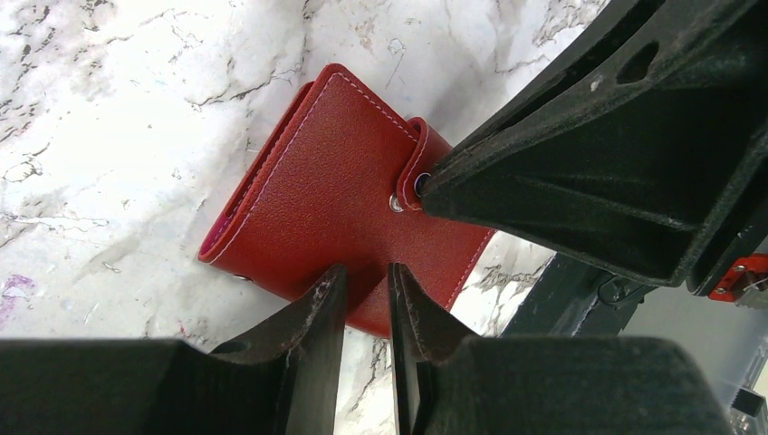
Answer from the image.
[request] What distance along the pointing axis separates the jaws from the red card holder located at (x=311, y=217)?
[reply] 0.9 centimeters
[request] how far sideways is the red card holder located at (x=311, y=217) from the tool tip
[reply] 2.0 centimeters to the left
